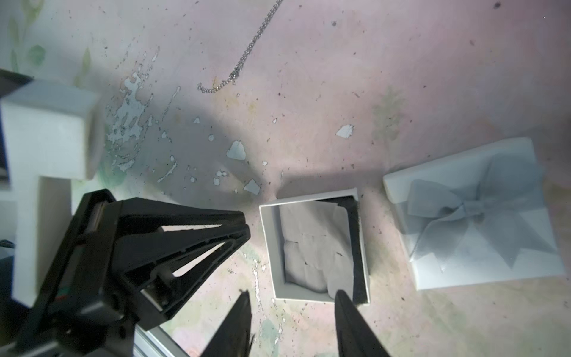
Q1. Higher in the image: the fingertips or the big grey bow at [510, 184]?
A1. The big grey bow at [510, 184].

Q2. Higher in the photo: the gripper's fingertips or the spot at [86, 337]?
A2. The gripper's fingertips.

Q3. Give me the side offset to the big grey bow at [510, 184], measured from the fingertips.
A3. Right 5 inches.

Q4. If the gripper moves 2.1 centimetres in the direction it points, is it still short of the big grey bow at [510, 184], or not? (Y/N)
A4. Y.

